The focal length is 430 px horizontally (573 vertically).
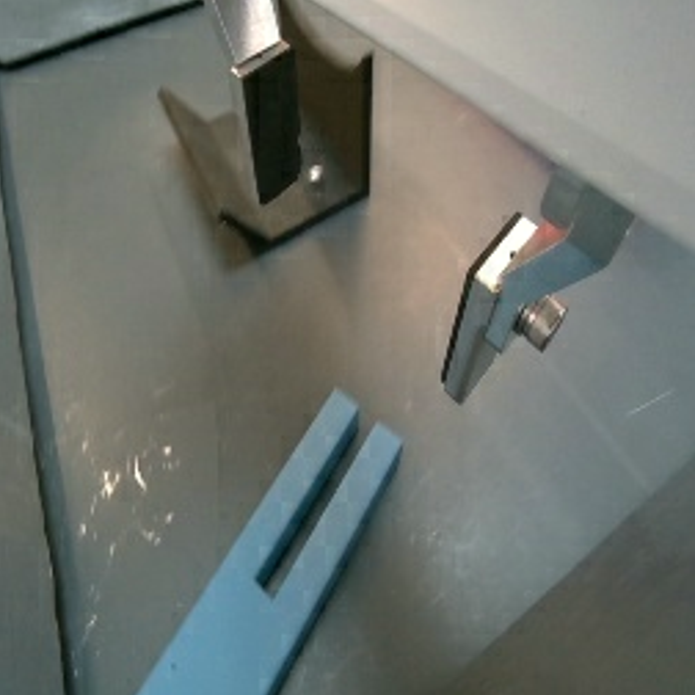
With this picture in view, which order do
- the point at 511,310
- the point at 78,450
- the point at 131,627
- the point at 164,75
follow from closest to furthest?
the point at 511,310 < the point at 131,627 < the point at 78,450 < the point at 164,75

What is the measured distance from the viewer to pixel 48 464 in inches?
8.42

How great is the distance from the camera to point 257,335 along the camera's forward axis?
24.9 cm

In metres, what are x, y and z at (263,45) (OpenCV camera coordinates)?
(-0.027, -0.072, 0.135)

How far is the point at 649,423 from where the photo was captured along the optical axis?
21.9cm

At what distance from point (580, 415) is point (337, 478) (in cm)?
12.7

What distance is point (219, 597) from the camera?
170 mm

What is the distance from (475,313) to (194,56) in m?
0.386

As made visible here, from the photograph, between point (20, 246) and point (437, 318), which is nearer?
point (437, 318)

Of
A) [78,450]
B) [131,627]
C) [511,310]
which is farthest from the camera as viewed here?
[78,450]

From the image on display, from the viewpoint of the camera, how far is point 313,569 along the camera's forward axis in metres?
0.175

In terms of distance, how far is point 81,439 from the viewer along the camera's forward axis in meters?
0.220

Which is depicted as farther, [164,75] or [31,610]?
[164,75]

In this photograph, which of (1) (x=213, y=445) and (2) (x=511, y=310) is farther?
(1) (x=213, y=445)

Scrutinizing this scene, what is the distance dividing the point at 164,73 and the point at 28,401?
259mm

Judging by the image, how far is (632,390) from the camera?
0.748 ft

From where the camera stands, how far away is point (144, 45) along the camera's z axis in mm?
408

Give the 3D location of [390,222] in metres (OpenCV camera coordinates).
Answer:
(0.029, -0.063, 0.289)

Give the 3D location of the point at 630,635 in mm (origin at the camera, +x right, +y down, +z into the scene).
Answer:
(96, 73, 146)

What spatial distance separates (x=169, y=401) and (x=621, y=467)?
9.07 inches

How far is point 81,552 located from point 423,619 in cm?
15.5

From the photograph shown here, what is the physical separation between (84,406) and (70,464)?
0.026 metres

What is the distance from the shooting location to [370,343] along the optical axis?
24.5 centimetres
